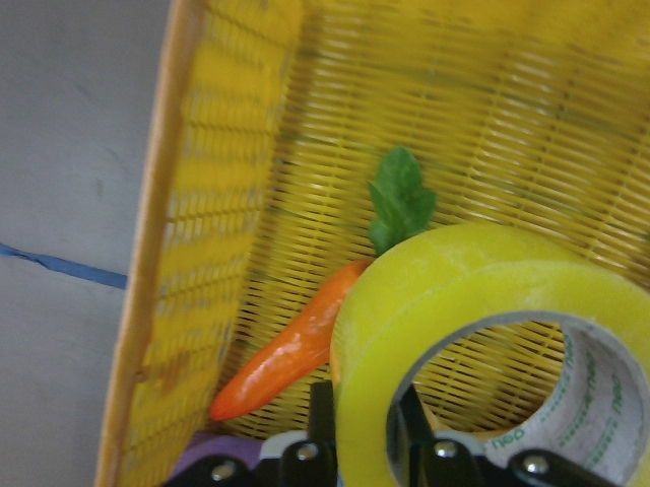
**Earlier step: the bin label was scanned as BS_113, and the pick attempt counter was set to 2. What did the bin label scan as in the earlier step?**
The bin label scanned as BS_113.

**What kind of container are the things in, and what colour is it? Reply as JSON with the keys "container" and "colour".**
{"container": "basket", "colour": "yellow"}

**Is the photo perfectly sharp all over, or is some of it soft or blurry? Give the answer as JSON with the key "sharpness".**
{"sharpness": "some of it soft or blurry"}

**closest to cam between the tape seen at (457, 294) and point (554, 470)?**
Point (554, 470).

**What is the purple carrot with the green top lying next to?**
The carrot is orange, not purple; it's beside the tape roll.

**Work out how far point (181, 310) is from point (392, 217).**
0.120 meters.

